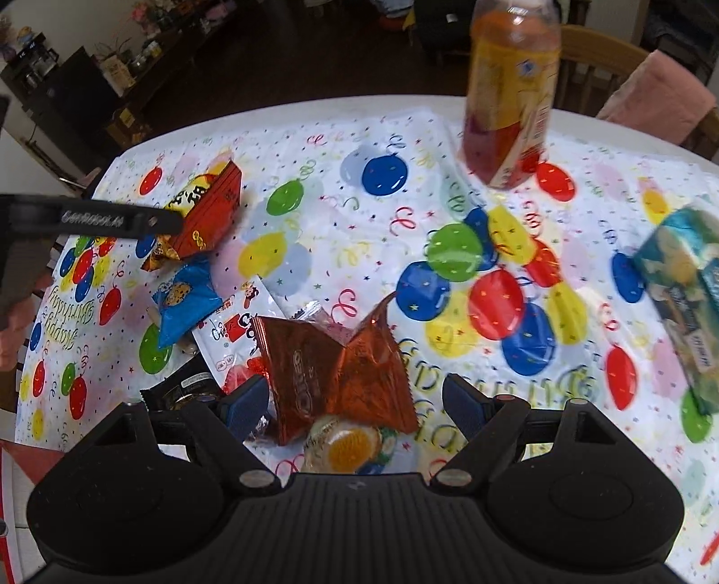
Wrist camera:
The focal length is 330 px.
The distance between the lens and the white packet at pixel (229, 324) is 0.23m.
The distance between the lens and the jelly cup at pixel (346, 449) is 0.19m.
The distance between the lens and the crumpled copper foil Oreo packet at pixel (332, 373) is 0.18m.
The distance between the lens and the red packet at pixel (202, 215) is 0.26m.
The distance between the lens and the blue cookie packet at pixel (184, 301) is 0.24m.
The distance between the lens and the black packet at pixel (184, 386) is 0.22m.
